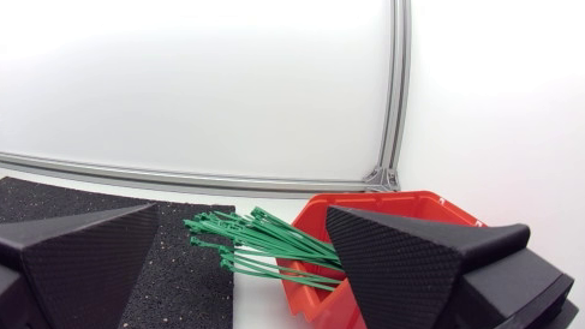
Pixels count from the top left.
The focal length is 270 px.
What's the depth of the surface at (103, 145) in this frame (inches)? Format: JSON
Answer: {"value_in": 22}
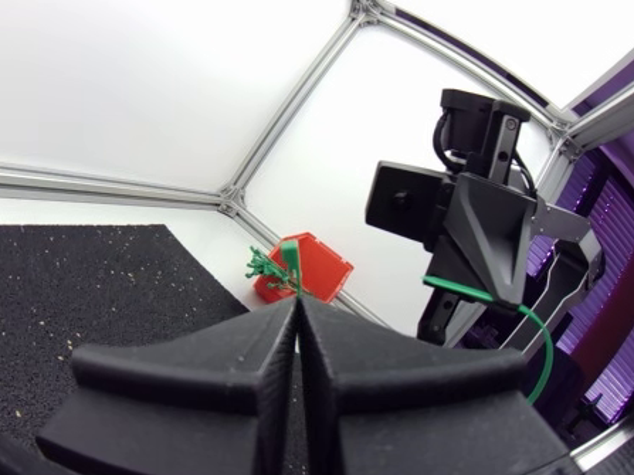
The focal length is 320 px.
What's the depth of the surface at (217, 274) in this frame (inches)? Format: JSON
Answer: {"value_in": 23}
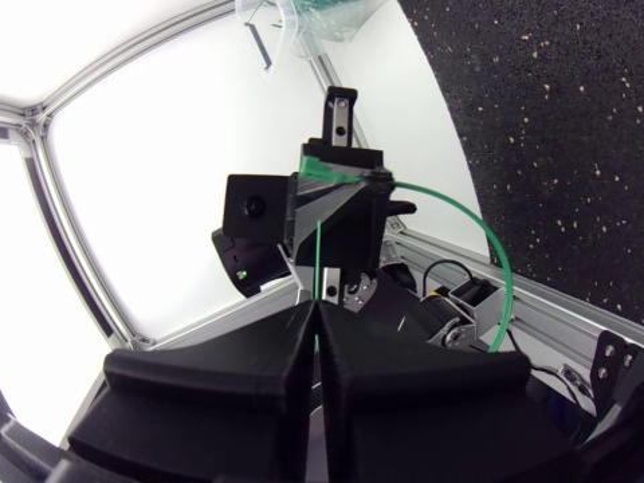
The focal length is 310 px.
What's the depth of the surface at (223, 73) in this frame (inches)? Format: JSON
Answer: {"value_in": 24}
